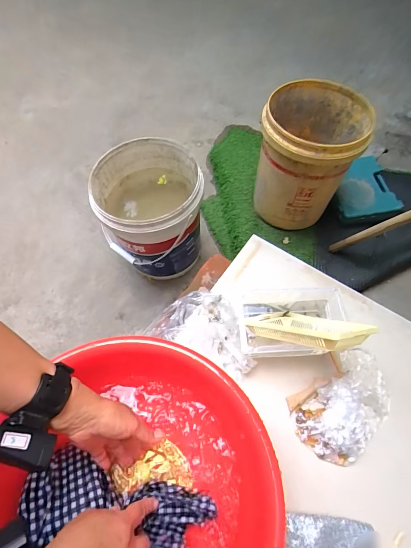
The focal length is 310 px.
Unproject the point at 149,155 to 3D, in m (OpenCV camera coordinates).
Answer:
(-0.164, -0.348, 0.922)

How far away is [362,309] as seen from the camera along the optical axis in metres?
0.609

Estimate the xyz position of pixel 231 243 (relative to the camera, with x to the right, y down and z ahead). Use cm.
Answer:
(9.1, -10.8, 110.2)

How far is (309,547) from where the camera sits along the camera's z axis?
1.373 ft

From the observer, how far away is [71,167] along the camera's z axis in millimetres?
1294

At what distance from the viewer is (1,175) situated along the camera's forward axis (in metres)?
1.232

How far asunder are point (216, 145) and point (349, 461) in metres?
1.188

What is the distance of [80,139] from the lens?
4.216ft

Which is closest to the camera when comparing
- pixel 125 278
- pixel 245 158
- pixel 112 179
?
pixel 112 179

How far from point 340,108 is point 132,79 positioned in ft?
3.308

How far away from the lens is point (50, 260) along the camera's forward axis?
1126 mm

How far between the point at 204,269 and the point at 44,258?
2.472 ft

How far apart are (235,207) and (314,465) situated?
2.792 ft

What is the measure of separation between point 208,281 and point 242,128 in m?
1.034

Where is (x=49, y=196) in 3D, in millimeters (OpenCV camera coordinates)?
(-601, -298, 1204)

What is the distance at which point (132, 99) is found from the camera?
56.73 inches

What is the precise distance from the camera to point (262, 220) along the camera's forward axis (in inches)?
44.25

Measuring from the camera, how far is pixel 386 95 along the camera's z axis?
4.964 ft

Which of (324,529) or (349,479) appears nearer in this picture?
(324,529)

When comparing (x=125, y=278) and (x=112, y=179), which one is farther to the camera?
(x=125, y=278)

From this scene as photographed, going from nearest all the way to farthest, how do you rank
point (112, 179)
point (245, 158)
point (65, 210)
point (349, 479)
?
1. point (349, 479)
2. point (112, 179)
3. point (65, 210)
4. point (245, 158)

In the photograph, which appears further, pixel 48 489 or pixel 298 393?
pixel 298 393

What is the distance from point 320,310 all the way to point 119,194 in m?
0.685
